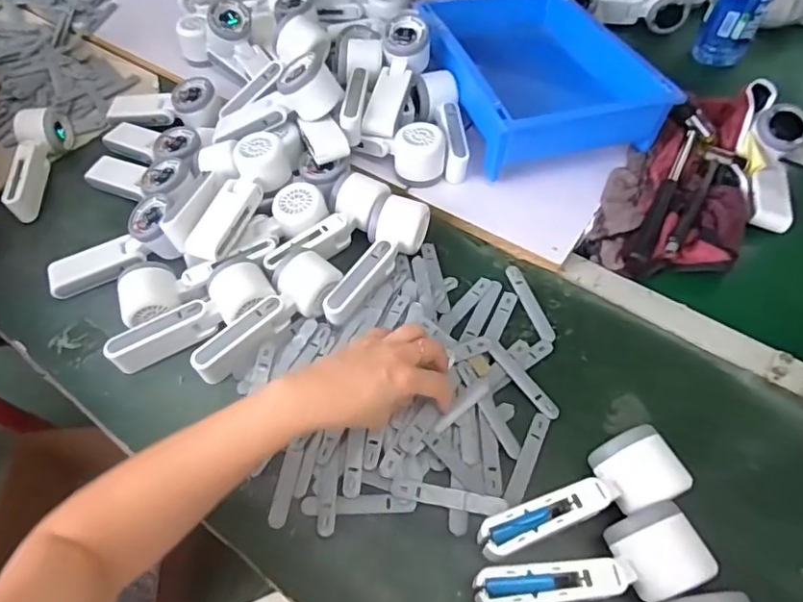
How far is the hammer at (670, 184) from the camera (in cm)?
62.0
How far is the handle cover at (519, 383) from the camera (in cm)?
50.3
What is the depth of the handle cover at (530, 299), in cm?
55.9
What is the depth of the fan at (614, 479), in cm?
42.4
